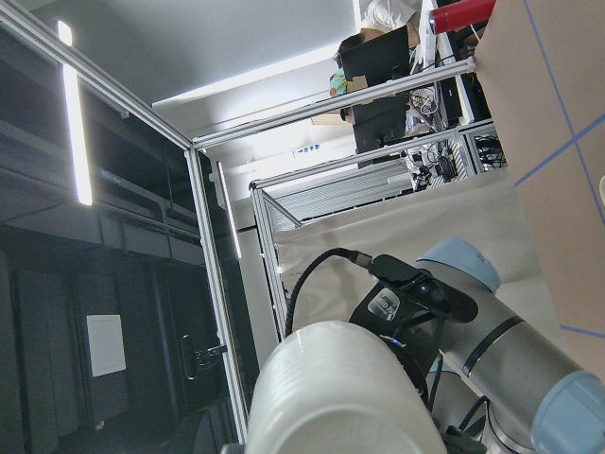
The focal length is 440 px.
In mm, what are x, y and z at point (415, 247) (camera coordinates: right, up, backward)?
(457, -89, -1787)

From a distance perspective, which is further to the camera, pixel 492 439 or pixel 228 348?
pixel 228 348

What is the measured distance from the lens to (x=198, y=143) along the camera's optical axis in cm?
139.3

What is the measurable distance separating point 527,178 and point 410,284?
36.19 inches

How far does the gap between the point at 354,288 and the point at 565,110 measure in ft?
3.775

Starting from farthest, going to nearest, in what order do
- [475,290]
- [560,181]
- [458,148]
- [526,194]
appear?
[458,148] > [526,194] > [560,181] > [475,290]

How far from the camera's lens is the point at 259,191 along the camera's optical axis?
2010 millimetres

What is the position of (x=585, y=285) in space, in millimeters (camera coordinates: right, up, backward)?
(616, -130, -953)

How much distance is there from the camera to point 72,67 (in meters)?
0.863

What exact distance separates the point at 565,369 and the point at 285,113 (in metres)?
1.133

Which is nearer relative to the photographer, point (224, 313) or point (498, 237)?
point (224, 313)

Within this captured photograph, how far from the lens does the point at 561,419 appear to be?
13.39 inches

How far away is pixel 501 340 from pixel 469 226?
4.852 feet

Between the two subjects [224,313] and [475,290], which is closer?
[475,290]

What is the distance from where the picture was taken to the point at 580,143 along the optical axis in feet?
2.718

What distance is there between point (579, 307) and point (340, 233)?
3.268 feet

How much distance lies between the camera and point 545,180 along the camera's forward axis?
1019mm

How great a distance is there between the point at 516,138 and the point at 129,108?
3.191 feet

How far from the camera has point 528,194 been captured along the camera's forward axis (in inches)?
45.09

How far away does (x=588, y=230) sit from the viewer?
884 millimetres

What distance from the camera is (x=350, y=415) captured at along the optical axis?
18.0 cm

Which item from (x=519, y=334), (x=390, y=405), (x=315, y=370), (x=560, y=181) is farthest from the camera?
(x=560, y=181)

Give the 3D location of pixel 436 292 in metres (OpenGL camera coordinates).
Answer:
(0.108, -0.055, -0.356)
